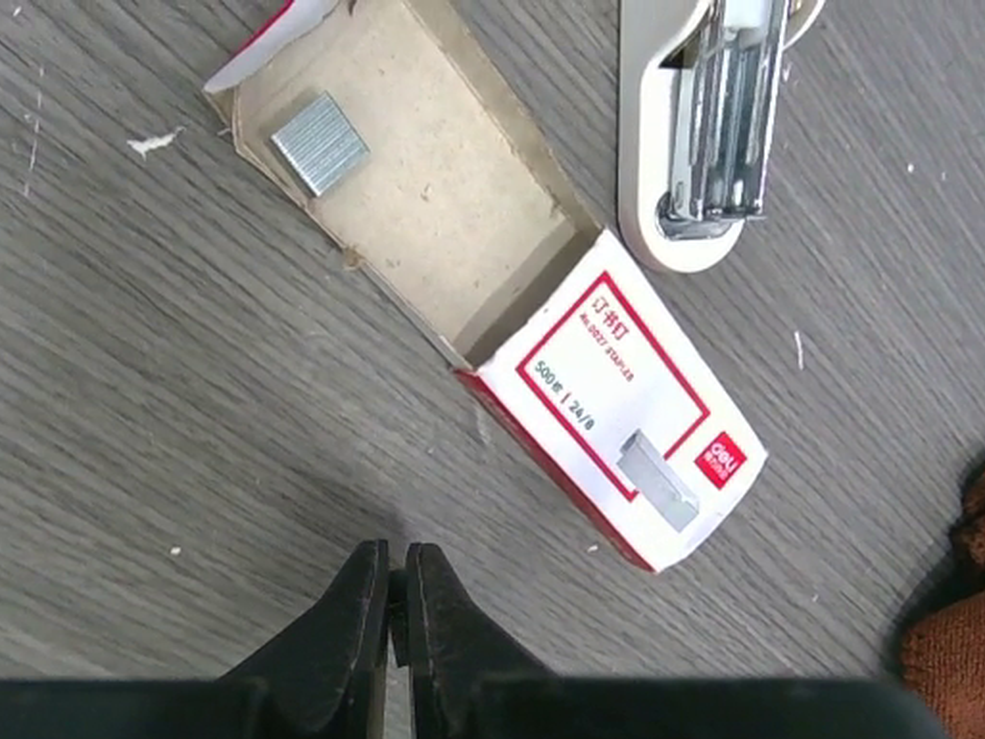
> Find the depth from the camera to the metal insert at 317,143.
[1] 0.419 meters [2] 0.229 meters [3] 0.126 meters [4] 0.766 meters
3
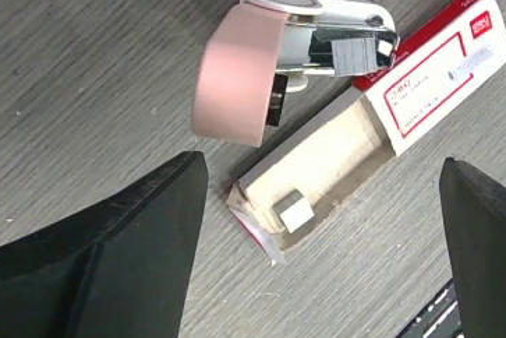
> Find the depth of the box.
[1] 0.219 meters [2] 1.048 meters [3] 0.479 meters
1
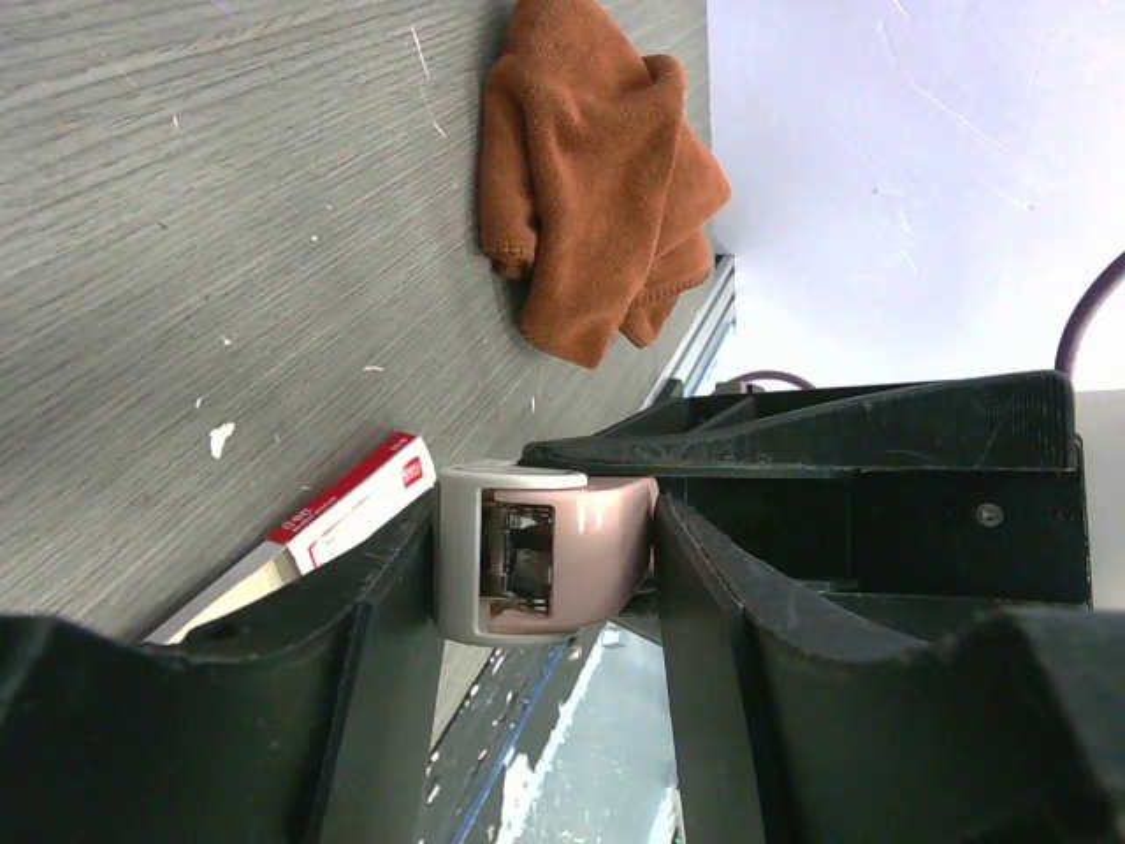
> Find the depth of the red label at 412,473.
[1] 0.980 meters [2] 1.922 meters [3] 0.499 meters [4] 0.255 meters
4
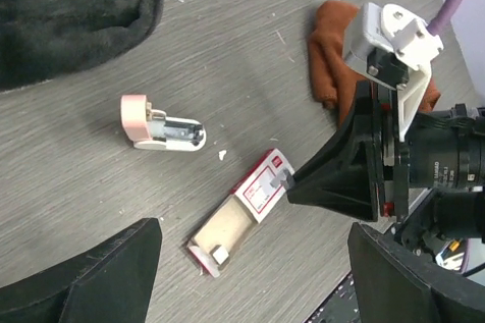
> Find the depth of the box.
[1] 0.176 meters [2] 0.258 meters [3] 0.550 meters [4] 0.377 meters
4
